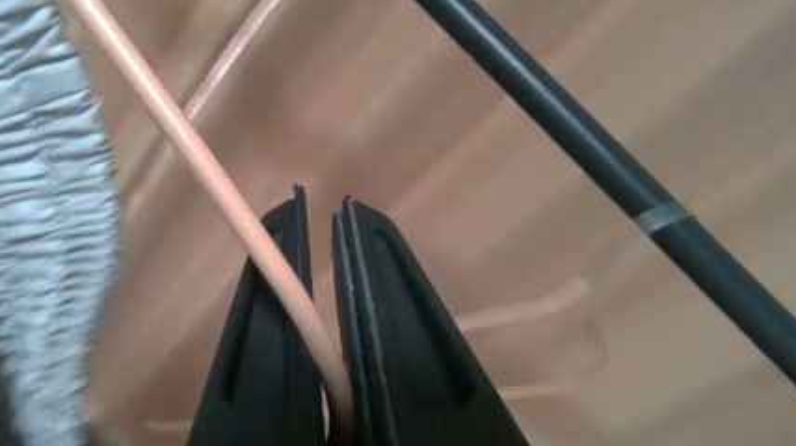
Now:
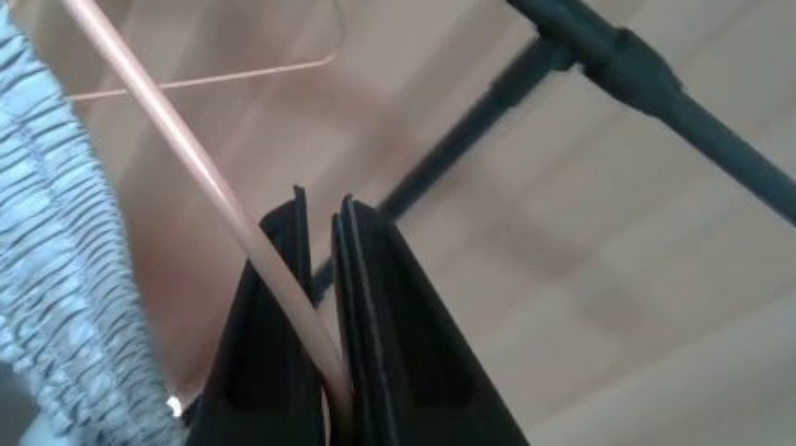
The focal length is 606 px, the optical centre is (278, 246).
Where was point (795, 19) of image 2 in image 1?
out of view
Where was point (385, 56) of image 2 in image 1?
[616, 383]
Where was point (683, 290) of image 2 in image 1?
out of view
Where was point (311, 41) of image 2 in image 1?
[536, 344]
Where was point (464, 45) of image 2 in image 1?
[712, 399]
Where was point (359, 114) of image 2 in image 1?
[567, 426]
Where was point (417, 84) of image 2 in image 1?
[644, 419]
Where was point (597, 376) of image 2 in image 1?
out of view
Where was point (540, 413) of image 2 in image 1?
out of view
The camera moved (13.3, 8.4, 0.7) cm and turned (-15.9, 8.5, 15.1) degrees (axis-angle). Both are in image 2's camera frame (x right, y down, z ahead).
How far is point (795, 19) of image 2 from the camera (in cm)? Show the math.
In image 1: out of view, so can't triangulate
Depth ≈ 52.6 cm
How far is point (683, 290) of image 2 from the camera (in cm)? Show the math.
In image 1: out of view, so can't triangulate
Depth ≈ 64.4 cm
